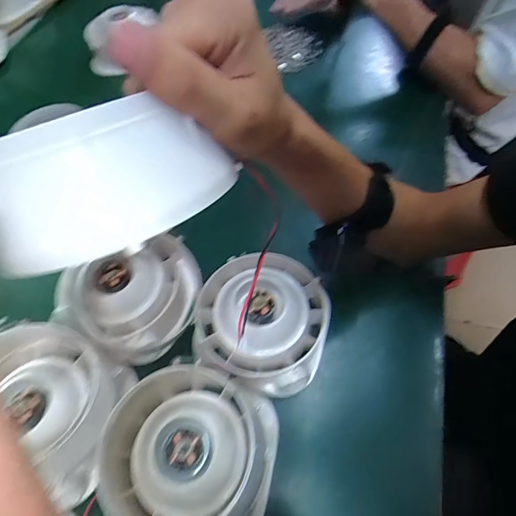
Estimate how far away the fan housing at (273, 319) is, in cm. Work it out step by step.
Endpoints: (271, 252), (271, 398)
Physical span ~ 15.0 cm
Span in pixels = 398 - 252 = 146 px
Focal length ~ 360 px
Distance from the camera = focal length * physical span / span in pixels = 360 * 15.0 / 146 = 37.0 cm
